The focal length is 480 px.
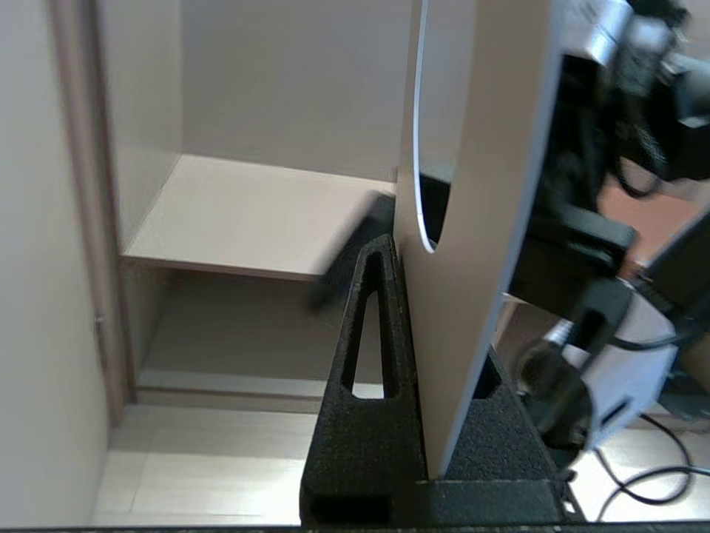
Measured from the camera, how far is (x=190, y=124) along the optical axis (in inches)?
46.72

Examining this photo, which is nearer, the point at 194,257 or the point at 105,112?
the point at 105,112

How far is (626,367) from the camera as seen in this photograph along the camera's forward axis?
39.8cm

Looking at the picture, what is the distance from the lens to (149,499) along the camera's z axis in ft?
3.05

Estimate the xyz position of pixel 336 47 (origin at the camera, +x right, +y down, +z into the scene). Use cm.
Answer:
(-4.3, -51.5, 113.2)

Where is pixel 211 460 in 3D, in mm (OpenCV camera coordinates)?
(-309, 418, 1030)

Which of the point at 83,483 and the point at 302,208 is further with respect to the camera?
the point at 302,208

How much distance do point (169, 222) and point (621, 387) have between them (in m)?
0.84

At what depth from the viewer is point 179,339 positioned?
1.17 m

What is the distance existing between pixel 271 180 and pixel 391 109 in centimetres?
35.6

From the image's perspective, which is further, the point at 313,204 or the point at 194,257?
the point at 313,204

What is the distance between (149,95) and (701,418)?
1.59 metres

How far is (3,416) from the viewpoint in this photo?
48.5cm

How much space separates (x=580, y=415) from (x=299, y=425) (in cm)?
86.4

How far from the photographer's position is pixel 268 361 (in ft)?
4.01

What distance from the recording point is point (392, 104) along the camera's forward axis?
123.1 cm

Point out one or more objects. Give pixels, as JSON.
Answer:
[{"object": "card", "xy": [473, 243]}]

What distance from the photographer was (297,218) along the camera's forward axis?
1.11m
